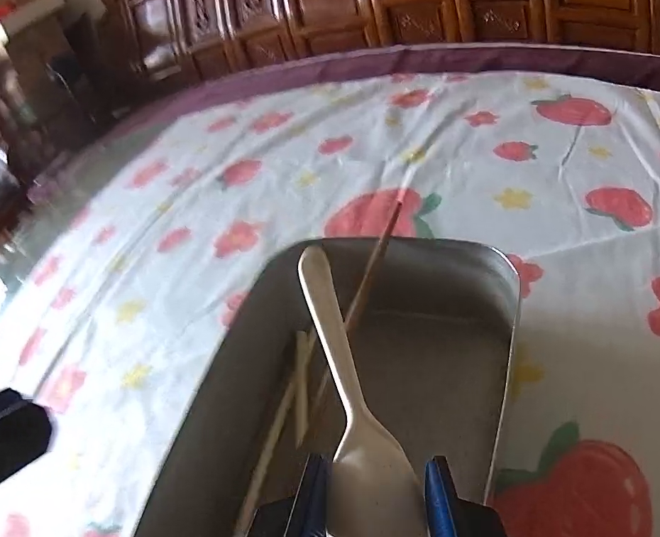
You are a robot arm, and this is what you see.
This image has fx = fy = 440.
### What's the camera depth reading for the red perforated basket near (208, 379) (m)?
No red perforated basket visible

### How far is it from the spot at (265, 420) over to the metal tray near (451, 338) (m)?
0.102

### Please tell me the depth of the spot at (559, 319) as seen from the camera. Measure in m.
0.205

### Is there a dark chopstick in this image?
Yep

